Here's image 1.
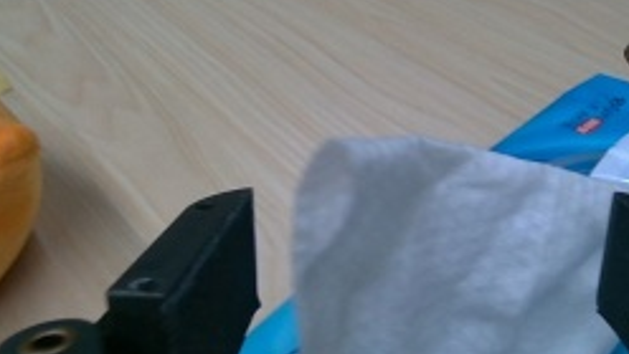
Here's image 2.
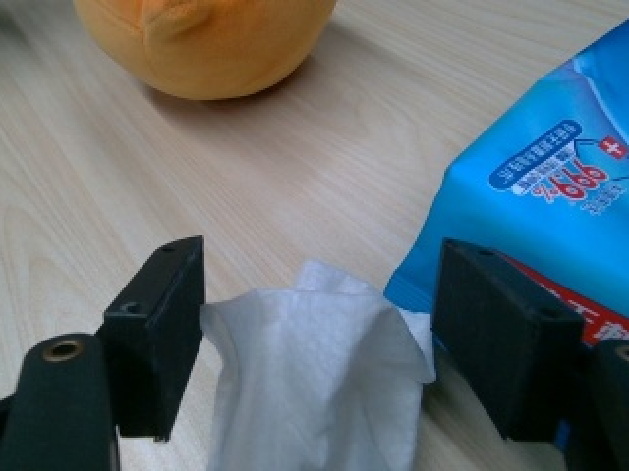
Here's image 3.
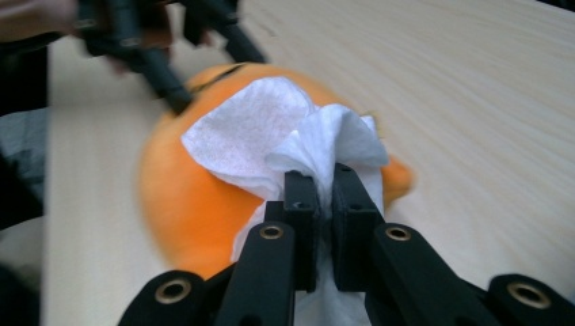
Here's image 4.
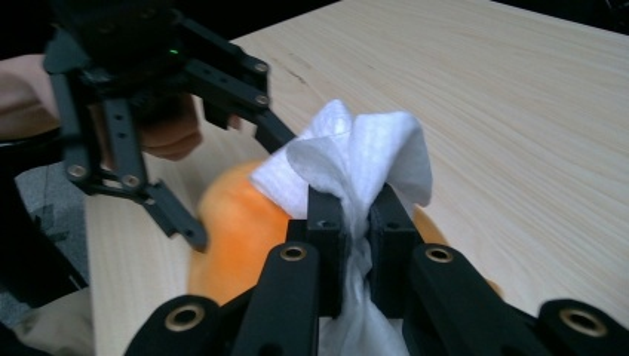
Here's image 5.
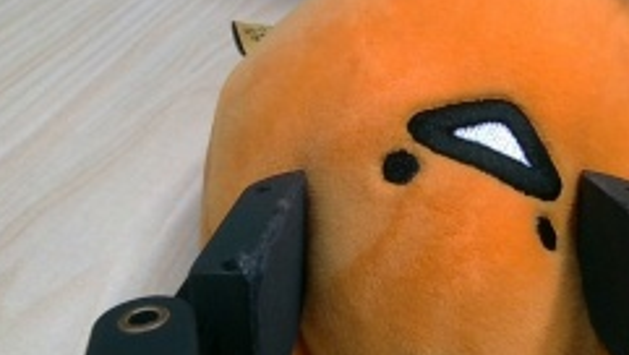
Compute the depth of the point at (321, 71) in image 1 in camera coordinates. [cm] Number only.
32.7

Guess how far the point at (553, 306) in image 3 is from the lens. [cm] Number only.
5.0

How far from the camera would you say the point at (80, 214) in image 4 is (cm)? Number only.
126.1

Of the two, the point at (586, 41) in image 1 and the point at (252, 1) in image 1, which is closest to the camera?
point at (586, 41) in image 1

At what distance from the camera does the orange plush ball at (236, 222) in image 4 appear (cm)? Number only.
11.1

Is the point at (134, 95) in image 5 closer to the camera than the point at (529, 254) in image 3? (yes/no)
No.

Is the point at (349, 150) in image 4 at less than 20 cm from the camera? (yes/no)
Yes.

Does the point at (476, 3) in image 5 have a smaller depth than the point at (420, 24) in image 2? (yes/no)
Yes.

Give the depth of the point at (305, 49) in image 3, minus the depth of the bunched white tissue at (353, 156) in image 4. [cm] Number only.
25.4

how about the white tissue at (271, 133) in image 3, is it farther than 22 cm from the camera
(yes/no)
No.

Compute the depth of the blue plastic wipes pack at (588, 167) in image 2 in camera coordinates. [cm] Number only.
11.7

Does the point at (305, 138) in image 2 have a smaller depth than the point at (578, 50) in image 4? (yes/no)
Yes.

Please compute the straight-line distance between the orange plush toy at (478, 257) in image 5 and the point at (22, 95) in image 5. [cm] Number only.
19.6

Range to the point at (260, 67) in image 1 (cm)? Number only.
33.3

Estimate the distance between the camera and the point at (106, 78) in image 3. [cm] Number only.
33.5

